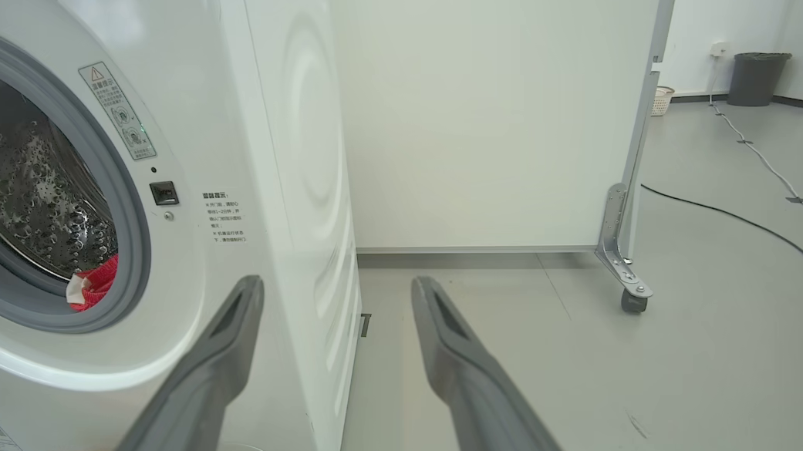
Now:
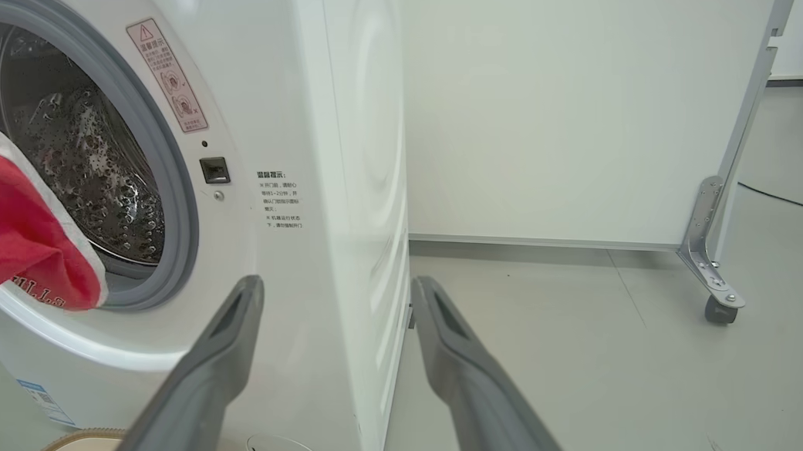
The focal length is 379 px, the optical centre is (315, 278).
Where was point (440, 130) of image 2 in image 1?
[378, 151]
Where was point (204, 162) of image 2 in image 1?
[153, 186]
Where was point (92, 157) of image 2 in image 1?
[40, 185]
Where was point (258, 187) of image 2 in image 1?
[204, 207]
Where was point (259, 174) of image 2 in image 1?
[205, 195]
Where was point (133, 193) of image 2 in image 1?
[82, 219]
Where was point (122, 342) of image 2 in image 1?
[77, 364]
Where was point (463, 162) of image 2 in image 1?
[401, 180]
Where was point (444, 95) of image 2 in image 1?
[380, 120]
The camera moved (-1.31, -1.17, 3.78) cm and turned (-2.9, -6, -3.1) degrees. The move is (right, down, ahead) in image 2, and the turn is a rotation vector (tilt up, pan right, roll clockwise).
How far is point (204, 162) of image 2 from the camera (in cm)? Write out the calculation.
Match in image 1: (153, 186)
Lens distortion: small
Without the rotation = (153, 186) rotated by (2.9, 6, 3.1) degrees = (202, 162)
Disparity in x = 202 − 204 = -2 px, too small to triangulate
Depth by eye ≈ 30.8 cm
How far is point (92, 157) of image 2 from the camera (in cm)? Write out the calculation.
Match in image 1: (40, 185)
Lens distortion: small
Without the rotation = (40, 185) rotated by (2.9, 6, 3.1) degrees = (99, 158)
Disparity in x = 99 − 92 = 7 px, too small to triangulate
Depth by eye ≈ 46.0 cm
